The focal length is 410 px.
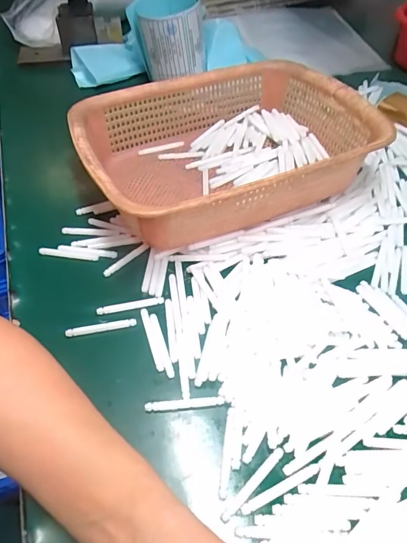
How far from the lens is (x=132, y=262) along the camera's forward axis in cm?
38.9

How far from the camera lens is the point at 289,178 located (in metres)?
0.36

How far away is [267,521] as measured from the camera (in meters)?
0.26

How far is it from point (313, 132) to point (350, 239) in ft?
0.51

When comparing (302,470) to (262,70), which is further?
(262,70)

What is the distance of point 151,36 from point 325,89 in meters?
0.23

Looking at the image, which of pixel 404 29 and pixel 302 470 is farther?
pixel 404 29

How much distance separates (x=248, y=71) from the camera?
490 mm

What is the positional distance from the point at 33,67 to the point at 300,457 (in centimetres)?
64.5

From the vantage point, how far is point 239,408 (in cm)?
30.4

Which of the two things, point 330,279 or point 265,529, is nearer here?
point 265,529

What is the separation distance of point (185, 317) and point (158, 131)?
249 mm

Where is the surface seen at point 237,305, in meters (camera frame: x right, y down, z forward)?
(0.029, 0.029, 0.355)

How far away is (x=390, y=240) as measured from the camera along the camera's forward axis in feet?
1.32

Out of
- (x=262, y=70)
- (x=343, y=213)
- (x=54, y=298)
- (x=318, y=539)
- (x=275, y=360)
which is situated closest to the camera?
(x=318, y=539)

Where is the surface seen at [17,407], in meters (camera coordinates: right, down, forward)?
(-0.114, 0.083, 0.252)

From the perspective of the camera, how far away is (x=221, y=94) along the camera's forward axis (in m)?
0.49

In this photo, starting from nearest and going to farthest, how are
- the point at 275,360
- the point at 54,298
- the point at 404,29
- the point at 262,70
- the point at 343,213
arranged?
1. the point at 275,360
2. the point at 54,298
3. the point at 343,213
4. the point at 262,70
5. the point at 404,29

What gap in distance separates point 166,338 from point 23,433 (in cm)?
12.9

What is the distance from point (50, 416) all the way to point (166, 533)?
9.7cm

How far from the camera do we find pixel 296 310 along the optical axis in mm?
351

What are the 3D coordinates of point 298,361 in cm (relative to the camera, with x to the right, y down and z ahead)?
(7.2, 6.9, 31.8)

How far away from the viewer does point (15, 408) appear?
0.25 m
